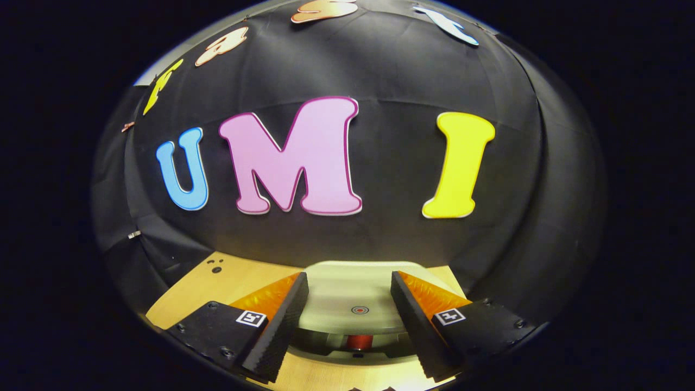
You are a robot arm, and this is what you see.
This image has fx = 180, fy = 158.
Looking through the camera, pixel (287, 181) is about 0.390 m away.
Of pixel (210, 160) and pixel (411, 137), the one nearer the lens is pixel (411, 137).
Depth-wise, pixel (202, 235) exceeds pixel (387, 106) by 0.283 m.
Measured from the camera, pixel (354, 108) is 0.302 m away.
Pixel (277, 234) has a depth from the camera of 0.494 m.
